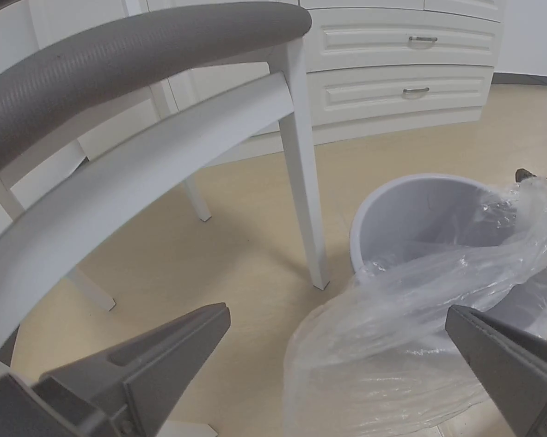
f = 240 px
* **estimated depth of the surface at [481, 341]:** 0.054 meters
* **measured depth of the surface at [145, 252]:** 0.624 meters
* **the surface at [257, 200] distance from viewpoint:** 0.677 meters
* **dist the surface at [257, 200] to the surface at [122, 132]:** 0.513 meters
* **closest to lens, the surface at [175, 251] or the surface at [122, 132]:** The surface at [175, 251]
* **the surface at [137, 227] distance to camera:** 0.706 meters
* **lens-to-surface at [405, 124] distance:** 0.775 meters
